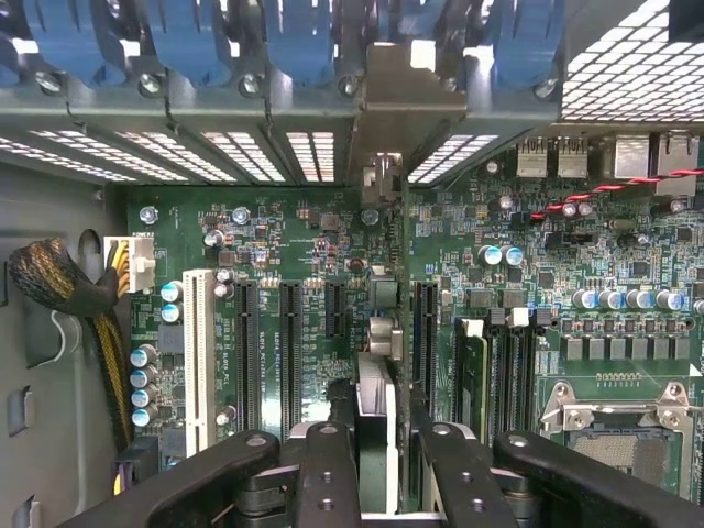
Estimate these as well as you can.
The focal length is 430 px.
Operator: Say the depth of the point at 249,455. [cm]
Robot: 9.6
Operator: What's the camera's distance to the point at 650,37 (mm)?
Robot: 98
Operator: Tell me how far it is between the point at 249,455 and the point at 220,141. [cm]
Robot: 7.8
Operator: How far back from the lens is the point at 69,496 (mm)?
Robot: 165
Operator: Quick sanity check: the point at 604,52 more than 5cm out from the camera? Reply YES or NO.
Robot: YES
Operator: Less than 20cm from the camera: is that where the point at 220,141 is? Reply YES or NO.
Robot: YES
